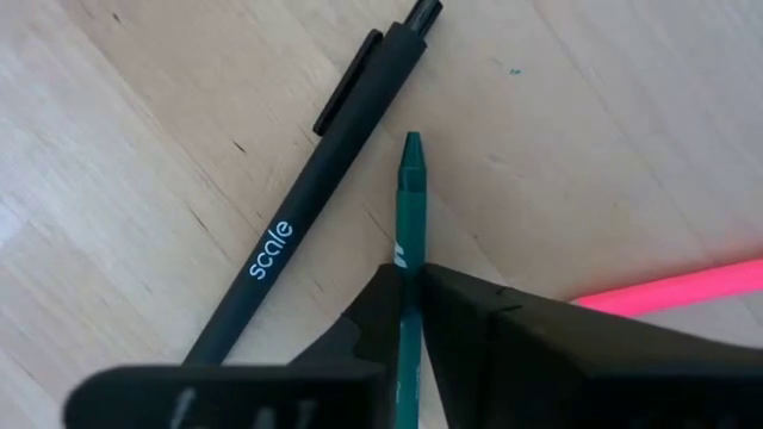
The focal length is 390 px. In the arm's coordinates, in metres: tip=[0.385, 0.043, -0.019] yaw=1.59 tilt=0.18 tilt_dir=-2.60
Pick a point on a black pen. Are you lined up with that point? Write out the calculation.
Black pen: pixel (309, 204)
Spot straight below the gripper: (416, 280)
Offset right in the image ≈ -0.029 m
Offset up in the image ≈ 0.023 m
Image right, in the arm's axes = (cos(yaw), sin(yaw)) = (cos(1.59), sin(1.59)) = (-0.019, 1.000)
Image up, in the arm's axes = (-sin(yaw), cos(yaw)) = (-1.000, -0.019)
Move = offset right · image right + offset up · image up = -0.029 · (-0.019, 1.000) + 0.023 · (-1.000, -0.019) = (-0.022, -0.029) m
Goal = tip + move = (0.385, 0.043) + (-0.022, -0.029) = (0.363, 0.014) m
Length of the move = √((-0.022)² + (-0.029)²) = 0.036 m
Lined up (within 0.02 m)? 0.036 ≥ 0.02, so no
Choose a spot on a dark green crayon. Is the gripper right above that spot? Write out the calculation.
Dark green crayon: pixel (410, 179)
Spot straight below the gripper: (416, 280)
Offset right in the image ≈ -0.002 m
Offset up in the image ≈ 0.029 m
Image right, in the arm's axes = (cos(yaw), sin(yaw)) = (cos(1.59), sin(1.59)) = (-0.019, 1.000)
Image up, in the arm's axes = (-sin(yaw), cos(yaw)) = (-1.000, -0.019)
Move = offset right · image right + offset up · image up = -0.002 · (-0.019, 1.000) + 0.029 · (-1.000, -0.019) = (-0.029, -0.003) m
Goal = tip + move = (0.385, 0.043) + (-0.029, -0.003) = (0.356, 0.040) m
Length of the move = √((-0.029)² + (-0.003)²) = 0.029 m
Lined up (within 0.02 m)? 0.029 ≥ 0.02, so no
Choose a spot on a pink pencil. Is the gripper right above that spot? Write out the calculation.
Pink pencil: pixel (668, 290)
Spot straight below the gripper: (416, 280)
Offset right in the image ≈ 0.068 m
Offset up in the image ≈ 0.000 m
Image right, in the arm's axes = (cos(yaw), sin(yaw)) = (cos(1.59), sin(1.59)) = (-0.019, 1.000)
Image up, in the arm's axes = (-sin(yaw), cos(yaw)) = (-1.000, -0.019)
Move = offset right · image right + offset up · image up = 0.068 · (-0.019, 1.000) + 0.000 · (-1.000, -0.019) = (-0.001, 0.068) m
Goal = tip + move = (0.385, 0.043) + (-0.001, 0.068) = (0.384, 0.111) m
Length of the move = √((-0.001)² + 0.068²) = 0.068 m
Lined up (within 0.02 m)? 0.068 ≥ 0.02, so no
